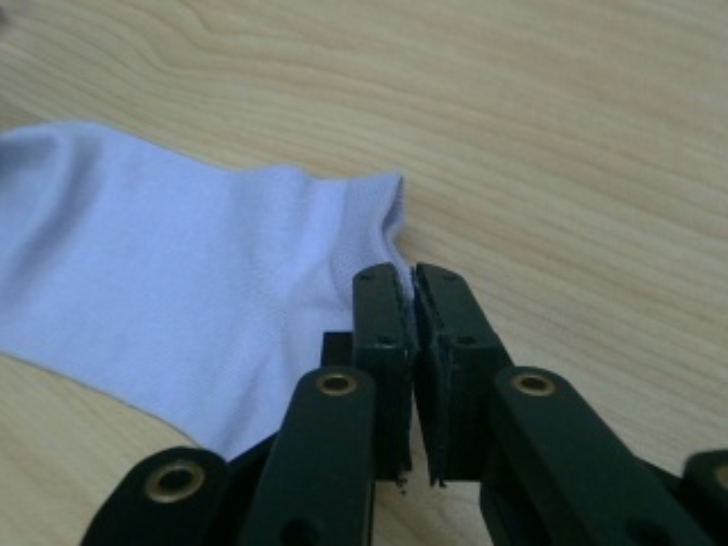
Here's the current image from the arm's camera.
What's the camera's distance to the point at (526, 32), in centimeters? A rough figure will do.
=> Approximately 20 centimeters.
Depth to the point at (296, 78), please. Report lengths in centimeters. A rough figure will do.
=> Roughly 20 centimeters from the viewpoint.
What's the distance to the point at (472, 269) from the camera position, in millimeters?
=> 149 millimeters or so.
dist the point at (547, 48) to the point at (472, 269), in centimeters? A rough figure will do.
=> Close to 10 centimeters.
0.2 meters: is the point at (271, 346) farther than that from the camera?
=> No
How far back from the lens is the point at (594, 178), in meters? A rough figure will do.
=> It's 0.16 meters away.
